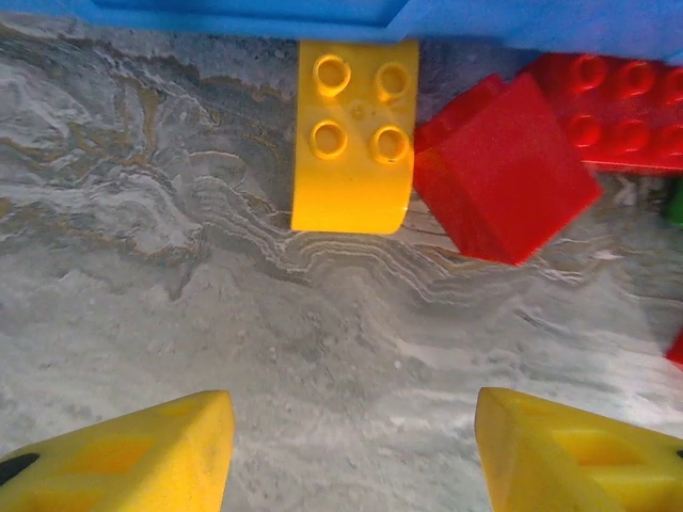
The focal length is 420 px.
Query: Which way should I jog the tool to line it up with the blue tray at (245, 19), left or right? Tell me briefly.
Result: Left!
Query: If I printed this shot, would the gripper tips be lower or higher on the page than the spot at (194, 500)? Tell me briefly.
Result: The gripper tips are higher in the shot.
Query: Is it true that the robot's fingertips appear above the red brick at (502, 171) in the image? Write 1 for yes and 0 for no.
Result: 0.
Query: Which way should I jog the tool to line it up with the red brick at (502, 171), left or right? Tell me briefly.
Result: Right!
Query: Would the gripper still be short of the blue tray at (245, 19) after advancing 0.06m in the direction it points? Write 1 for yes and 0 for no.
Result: 0
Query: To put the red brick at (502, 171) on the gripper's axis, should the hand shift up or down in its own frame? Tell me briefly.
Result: Go up.
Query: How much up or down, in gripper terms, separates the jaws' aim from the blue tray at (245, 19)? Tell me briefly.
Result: Roughly 0.080m up.
